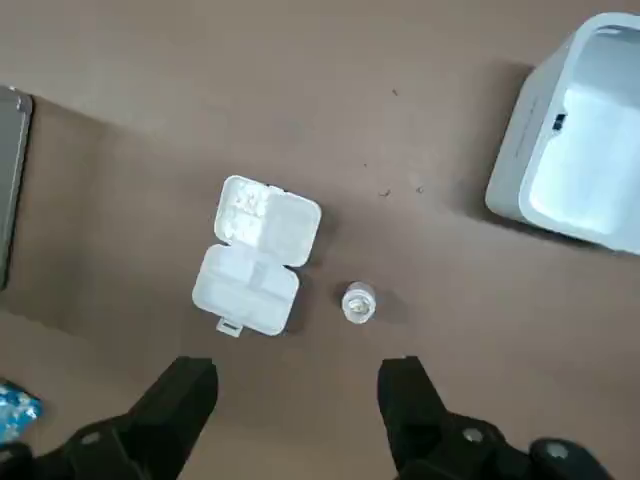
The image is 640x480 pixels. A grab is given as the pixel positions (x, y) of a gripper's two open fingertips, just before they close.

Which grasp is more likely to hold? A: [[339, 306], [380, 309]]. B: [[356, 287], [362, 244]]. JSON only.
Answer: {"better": "A", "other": "finger_hits_object"}

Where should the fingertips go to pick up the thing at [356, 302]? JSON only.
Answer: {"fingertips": [[334, 295], [384, 305]]}

